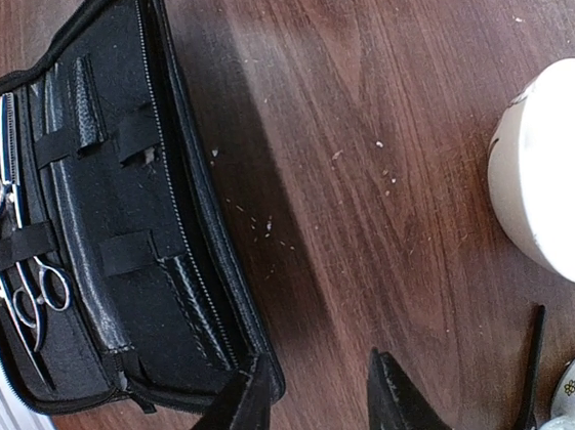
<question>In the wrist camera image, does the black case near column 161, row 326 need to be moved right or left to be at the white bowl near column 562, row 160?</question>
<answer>Right.</answer>
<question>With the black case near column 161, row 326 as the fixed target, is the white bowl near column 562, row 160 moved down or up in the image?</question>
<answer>Down.</answer>
